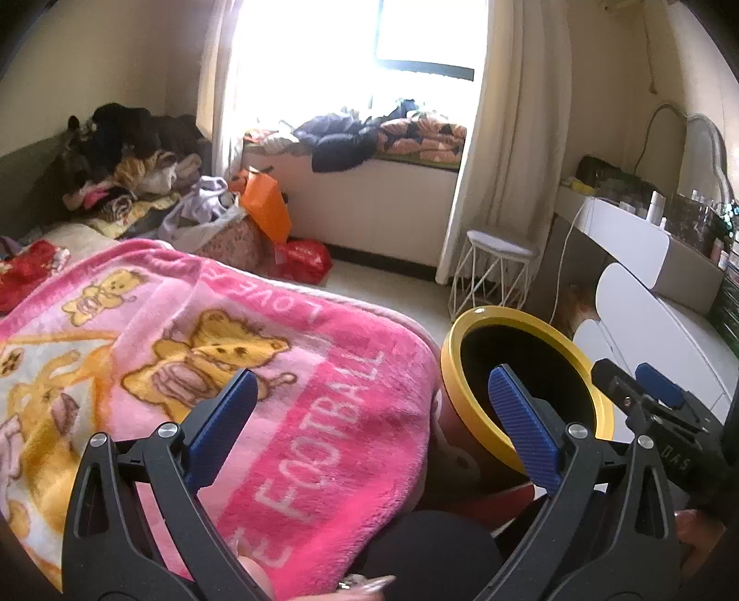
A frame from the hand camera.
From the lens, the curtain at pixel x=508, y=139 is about 1.08 m away.
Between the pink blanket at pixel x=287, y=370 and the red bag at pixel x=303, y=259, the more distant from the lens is the red bag.
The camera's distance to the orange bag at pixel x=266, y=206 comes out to 1.42 m.
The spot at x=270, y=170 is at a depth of 1.48 m.
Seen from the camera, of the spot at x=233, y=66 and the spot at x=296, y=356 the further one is the spot at x=233, y=66.
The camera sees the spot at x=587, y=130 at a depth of 0.94 m.
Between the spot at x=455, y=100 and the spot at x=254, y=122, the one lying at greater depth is the spot at x=254, y=122.
